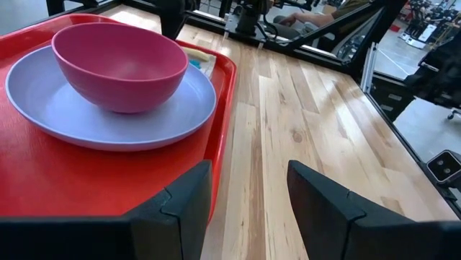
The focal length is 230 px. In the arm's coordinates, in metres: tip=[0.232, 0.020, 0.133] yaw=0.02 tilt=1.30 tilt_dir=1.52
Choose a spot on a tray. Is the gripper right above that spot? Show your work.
Tray: at (65, 180)
Spot straight below the gripper: below the image
Offset right in the image ≈ -0.146 m
Offset up in the image ≈ 0.077 m
Image right, in the arm's axes = (cos(yaw), sin(yaw)) = (cos(0.02), sin(0.02)) = (1.000, 0.020)
Image up, in the arm's axes = (-sin(yaw), cos(yaw)) = (-0.020, 1.000)
Move = offset right * image right + offset up * image up = -0.146 * (1.000, 0.020) + 0.077 * (-0.020, 1.000) = (-0.148, 0.074) m
Target = tip + move = (0.232, 0.020) + (-0.148, 0.074) = (0.084, 0.094) m
Length of the move = sqrt((-0.148)^2 + 0.074^2) = 0.165 m
Lined up (within 0.02 m)? 0.165 >= 0.02, so no
